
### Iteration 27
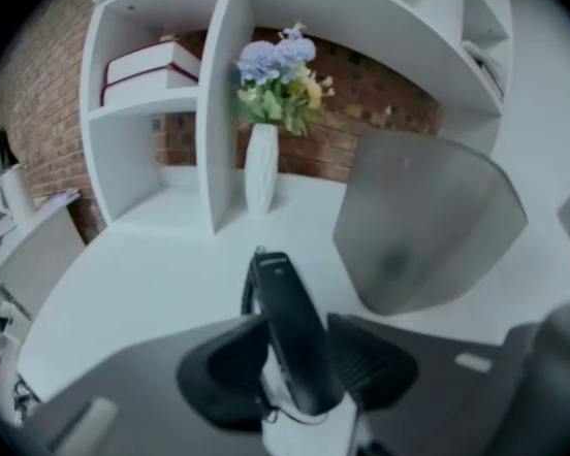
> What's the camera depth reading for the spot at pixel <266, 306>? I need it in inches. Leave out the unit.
6
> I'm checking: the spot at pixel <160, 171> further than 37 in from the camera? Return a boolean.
false
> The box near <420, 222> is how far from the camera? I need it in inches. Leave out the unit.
5
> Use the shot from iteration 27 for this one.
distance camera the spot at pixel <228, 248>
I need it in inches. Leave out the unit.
11
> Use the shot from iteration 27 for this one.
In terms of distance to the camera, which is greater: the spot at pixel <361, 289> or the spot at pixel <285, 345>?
spot at pixel <361, 289>

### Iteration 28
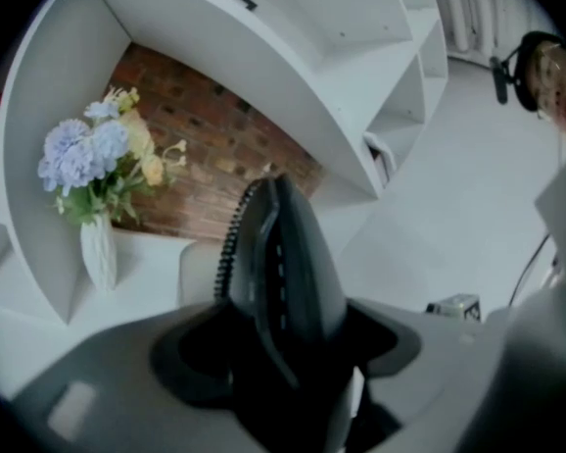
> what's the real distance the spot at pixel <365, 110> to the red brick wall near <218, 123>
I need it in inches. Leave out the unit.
14
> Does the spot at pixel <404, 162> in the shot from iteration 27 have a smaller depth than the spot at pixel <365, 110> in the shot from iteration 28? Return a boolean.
true
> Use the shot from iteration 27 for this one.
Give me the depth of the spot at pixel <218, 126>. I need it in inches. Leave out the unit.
10
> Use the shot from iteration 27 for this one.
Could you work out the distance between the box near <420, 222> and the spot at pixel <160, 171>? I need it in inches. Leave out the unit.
25
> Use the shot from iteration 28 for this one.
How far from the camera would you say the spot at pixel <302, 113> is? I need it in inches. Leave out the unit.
8
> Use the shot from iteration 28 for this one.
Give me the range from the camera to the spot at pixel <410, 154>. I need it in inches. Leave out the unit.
14
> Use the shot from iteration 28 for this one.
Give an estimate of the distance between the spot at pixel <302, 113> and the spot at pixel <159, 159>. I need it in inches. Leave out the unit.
10
